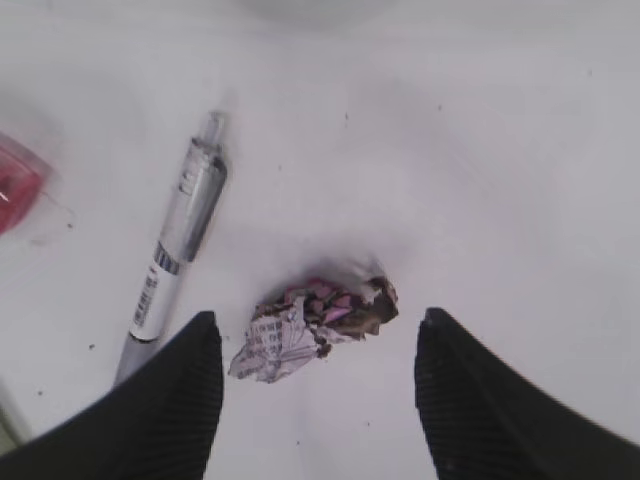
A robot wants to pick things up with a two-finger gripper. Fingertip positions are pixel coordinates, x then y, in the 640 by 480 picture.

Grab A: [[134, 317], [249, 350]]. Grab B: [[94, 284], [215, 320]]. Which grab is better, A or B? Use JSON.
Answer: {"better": "B", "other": "blocked"}

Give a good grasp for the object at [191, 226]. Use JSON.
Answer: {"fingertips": [[131, 261], [206, 282]]}

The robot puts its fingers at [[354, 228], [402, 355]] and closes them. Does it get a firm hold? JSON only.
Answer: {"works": true}

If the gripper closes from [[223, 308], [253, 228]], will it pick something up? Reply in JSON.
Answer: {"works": false, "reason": "misses"}

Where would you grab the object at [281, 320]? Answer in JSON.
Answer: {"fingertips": [[301, 242], [366, 377]]}

